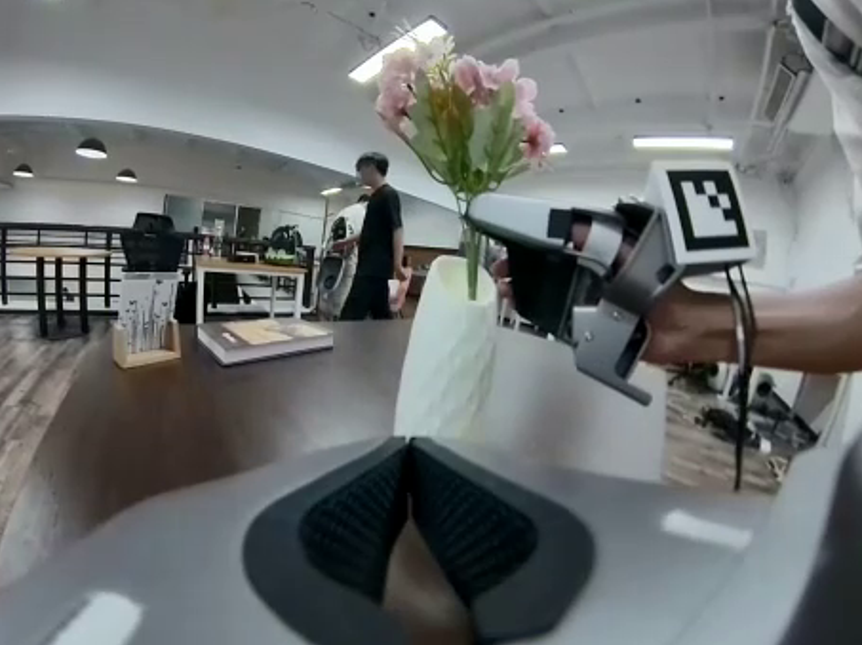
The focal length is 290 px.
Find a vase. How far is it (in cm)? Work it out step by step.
Location: (451, 351)
Endpoints: (409, 342), (493, 357)
Span in pixels = √((493 - 409)² + (357 - 342)²) = 85 px
Real span ≈ 6.3 cm
Distance from the camera = focal length · real span / span in pixels = 290 · 6.3 / 85 = 21.5 cm
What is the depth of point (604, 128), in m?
2.971
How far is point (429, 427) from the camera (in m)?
0.204
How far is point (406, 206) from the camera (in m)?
6.490
